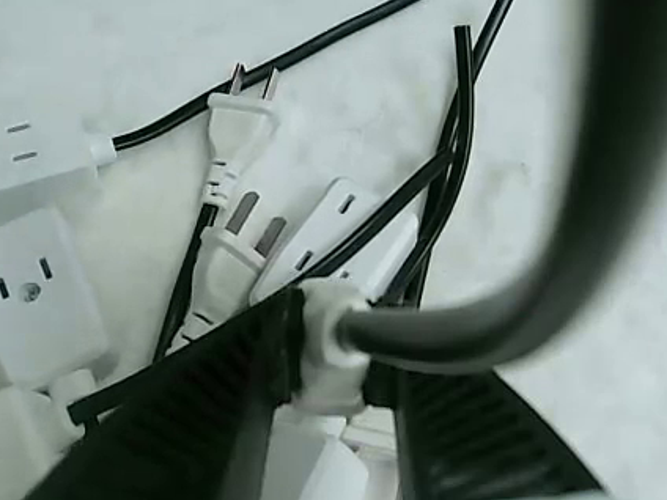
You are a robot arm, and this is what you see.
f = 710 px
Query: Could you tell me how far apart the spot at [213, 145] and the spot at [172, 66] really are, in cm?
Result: 4.5 centimeters
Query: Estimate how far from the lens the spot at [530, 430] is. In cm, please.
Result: 9.5 centimeters
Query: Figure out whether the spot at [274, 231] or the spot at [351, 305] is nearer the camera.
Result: The spot at [351, 305]
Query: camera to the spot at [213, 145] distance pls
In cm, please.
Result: 23.6 centimeters
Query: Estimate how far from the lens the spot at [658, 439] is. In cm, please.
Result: 19.2 centimeters
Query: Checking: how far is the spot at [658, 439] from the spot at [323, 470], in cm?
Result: 9.0 centimeters
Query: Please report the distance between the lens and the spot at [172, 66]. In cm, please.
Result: 26.1 centimeters
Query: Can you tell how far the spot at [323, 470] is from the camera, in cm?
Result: 17.1 centimeters
